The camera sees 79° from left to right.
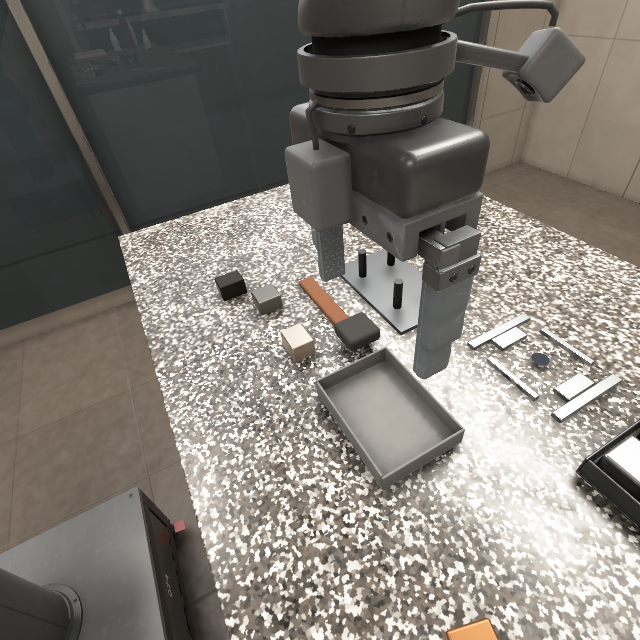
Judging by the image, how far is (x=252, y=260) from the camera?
2.502ft

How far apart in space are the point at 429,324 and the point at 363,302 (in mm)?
440

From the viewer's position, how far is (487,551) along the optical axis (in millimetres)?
363

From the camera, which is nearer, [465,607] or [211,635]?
[465,607]

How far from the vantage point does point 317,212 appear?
18.9 centimetres

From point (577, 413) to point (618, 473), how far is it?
9.8cm

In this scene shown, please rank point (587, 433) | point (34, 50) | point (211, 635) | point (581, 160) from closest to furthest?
point (587, 433), point (211, 635), point (34, 50), point (581, 160)

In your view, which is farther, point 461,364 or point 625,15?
point 625,15

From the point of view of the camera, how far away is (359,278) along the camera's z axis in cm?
67.5

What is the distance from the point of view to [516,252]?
0.70m

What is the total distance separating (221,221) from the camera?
2.936 feet

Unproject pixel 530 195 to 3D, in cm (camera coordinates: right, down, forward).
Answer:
(141.2, -83.5, 259.3)

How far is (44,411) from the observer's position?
1631 millimetres

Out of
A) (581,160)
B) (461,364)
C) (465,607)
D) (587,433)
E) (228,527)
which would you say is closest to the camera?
(465,607)

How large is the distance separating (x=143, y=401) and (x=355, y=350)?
4.444ft

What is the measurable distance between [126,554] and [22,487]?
0.78 m

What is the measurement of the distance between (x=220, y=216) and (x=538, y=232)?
26.81 inches

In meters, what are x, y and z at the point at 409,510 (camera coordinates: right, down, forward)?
(0.092, 0.195, 0.395)

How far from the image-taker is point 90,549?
92.7 centimetres

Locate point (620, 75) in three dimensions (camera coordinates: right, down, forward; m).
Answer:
(1.731, -1.408, 2.227)

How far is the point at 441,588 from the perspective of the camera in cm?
34.5

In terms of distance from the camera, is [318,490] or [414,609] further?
[318,490]

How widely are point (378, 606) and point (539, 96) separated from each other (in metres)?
0.40
